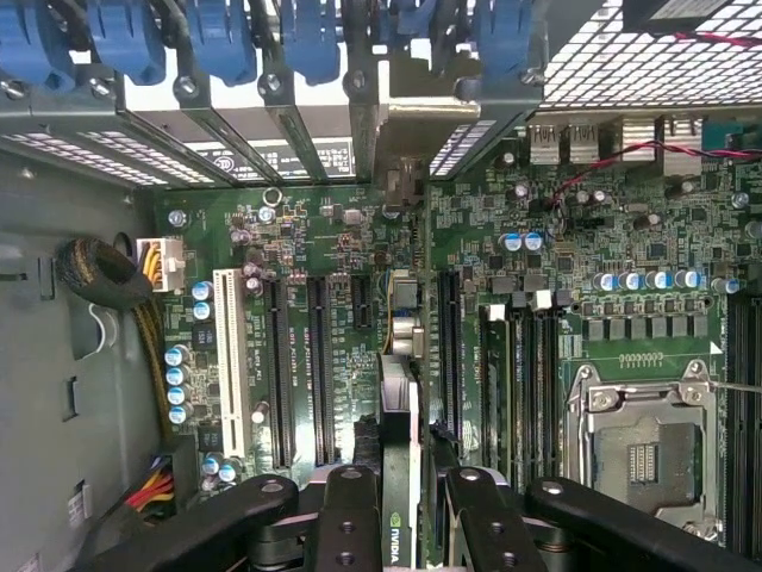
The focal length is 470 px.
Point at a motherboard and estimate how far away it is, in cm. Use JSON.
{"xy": [560, 327], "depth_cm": 22.7}
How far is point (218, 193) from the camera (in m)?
0.219
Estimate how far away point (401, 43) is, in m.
0.109
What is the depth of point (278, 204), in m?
0.220
